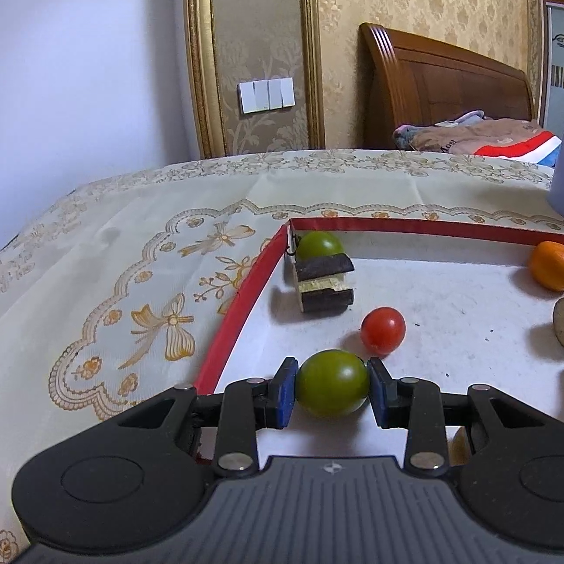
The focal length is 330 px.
For an observer way out past the green tomato at (333, 377) and the green fruit at (316, 243), facing the camera, which would be the background object, the green fruit at (316, 243) or the green tomato at (333, 377)?
A: the green fruit
B: the green tomato
Answer: B
If you crop this photo a little at a time from the bottom edge, which of the small red tomato at (382, 330) or the green fruit at (316, 243) gets cut off first?
A: the small red tomato
B: the green fruit
Answer: A
Would the small red tomato at (382, 330) have to move rightward in the picture to reach its centre?
A: yes
B: no
Answer: B
